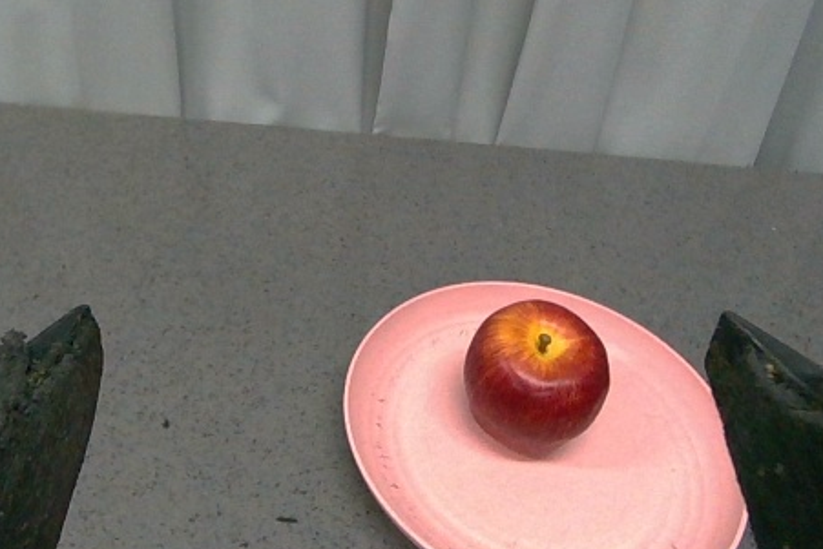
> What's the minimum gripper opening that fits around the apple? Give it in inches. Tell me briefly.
Somewhere near 3.0 in.
